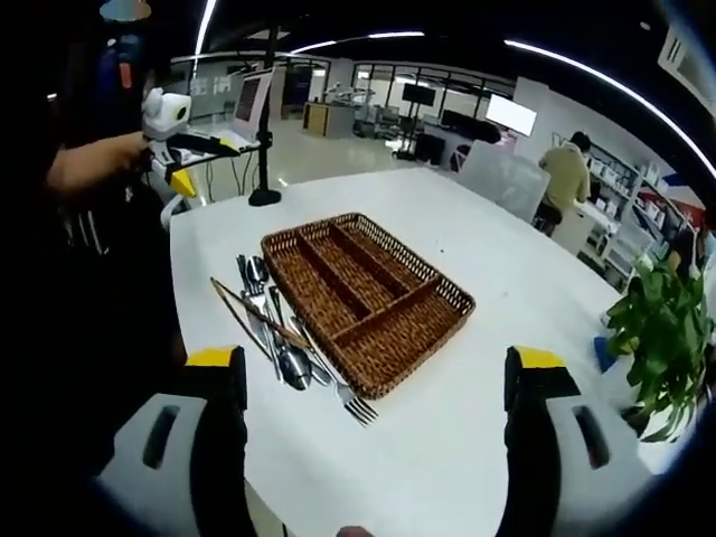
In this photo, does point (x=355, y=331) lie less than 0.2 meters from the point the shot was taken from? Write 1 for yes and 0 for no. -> 0
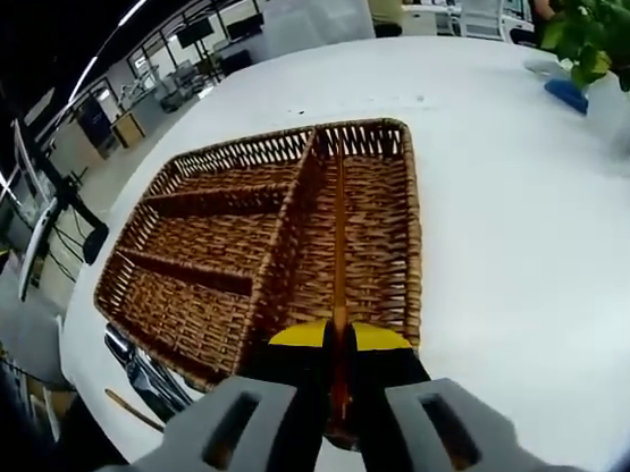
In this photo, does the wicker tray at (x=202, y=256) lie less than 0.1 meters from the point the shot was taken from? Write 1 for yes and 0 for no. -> 0
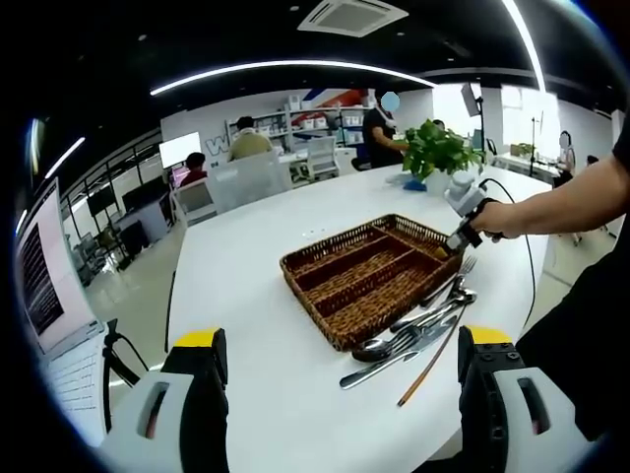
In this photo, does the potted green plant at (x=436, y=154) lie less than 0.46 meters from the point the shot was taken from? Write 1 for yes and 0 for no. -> 0
